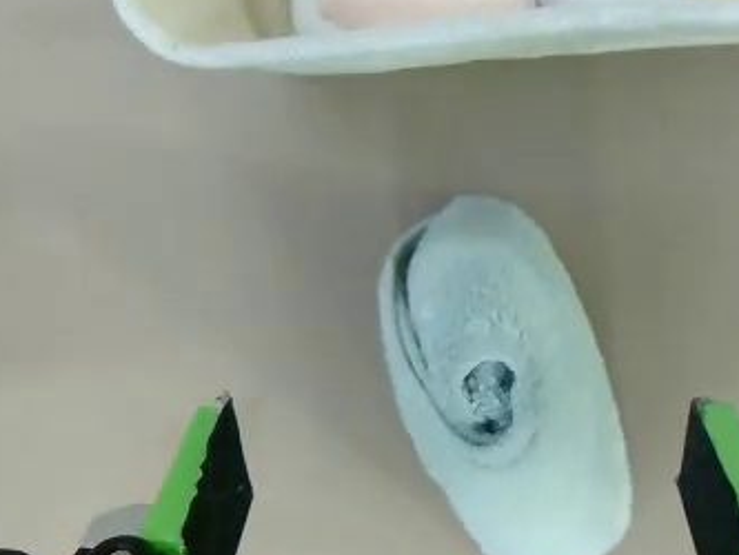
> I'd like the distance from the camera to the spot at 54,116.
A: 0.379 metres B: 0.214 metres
A
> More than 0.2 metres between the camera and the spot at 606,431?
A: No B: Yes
B
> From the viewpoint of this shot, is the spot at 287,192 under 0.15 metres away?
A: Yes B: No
B
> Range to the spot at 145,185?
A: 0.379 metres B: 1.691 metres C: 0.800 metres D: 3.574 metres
A
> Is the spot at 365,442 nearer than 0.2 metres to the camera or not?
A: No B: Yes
A
